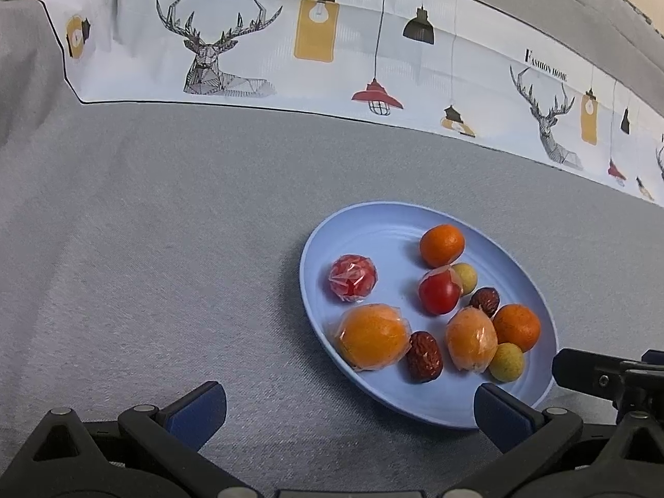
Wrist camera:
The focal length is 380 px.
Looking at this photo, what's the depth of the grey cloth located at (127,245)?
24.3 cm

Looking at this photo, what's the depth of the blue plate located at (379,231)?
31.6 cm

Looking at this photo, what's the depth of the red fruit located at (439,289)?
26.7 cm

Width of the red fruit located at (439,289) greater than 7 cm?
no

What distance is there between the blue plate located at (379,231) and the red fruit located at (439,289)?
7.9 cm

